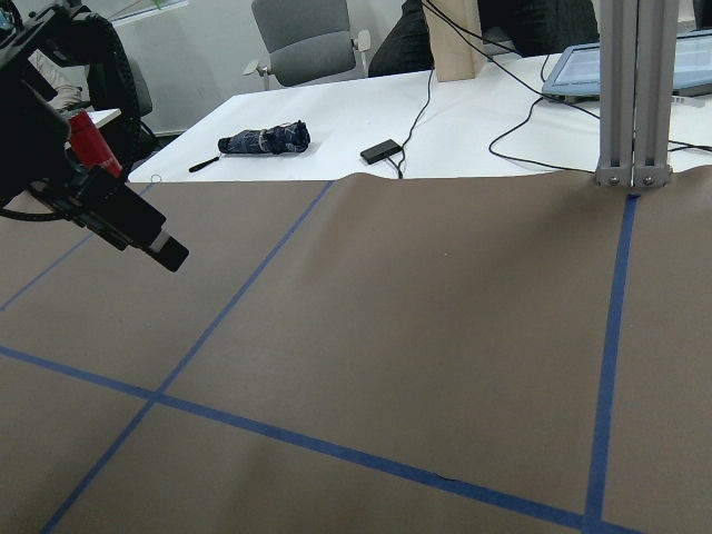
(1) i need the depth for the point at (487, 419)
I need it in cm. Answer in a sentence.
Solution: From the lens, the point at (487, 419) is about 39.1 cm away.
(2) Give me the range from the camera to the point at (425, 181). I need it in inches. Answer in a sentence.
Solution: The point at (425, 181) has a depth from the camera of 27.2 in.
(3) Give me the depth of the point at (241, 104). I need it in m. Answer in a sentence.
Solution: From the viewpoint of this photo, the point at (241, 104) is 1.563 m away.
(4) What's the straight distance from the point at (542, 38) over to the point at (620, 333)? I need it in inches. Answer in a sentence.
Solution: The real-world distance between the point at (542, 38) and the point at (620, 333) is approximately 43.5 in.
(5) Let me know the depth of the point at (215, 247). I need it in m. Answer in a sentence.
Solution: Along the camera's viewing axis, the point at (215, 247) is 0.715 m out.
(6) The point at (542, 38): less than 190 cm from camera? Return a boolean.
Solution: True
